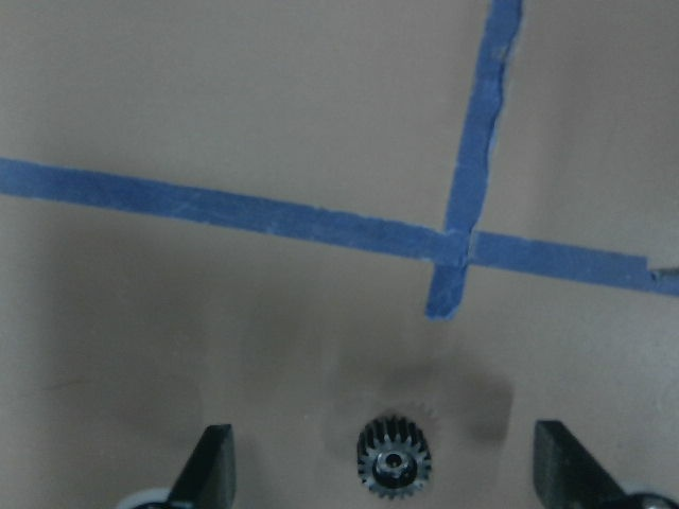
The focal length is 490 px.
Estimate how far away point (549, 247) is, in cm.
14.0
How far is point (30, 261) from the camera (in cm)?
14.3
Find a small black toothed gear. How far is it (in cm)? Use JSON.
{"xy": [395, 456], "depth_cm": 14.7}
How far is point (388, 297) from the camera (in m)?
0.14
